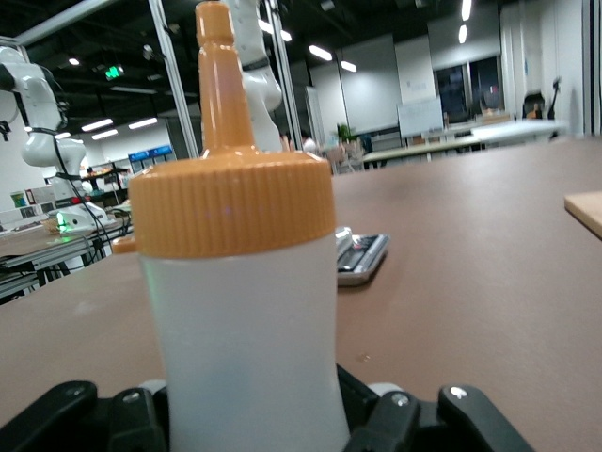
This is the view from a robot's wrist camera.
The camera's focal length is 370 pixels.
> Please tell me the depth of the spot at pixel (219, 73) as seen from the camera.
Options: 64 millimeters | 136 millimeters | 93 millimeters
93 millimeters
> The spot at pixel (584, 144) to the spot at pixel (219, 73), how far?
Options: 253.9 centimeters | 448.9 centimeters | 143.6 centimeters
143.6 centimeters
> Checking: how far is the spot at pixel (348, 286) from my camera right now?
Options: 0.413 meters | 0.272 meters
0.413 meters
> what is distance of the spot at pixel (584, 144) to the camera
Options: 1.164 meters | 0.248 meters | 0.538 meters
1.164 meters
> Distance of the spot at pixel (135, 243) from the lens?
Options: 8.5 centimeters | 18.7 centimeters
8.5 centimeters
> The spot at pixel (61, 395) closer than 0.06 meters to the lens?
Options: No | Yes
No
